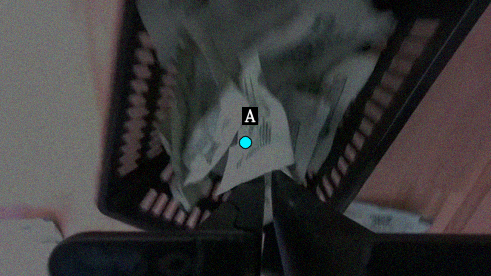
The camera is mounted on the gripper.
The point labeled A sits 2.2 centimetres from the gripper's fingertips.
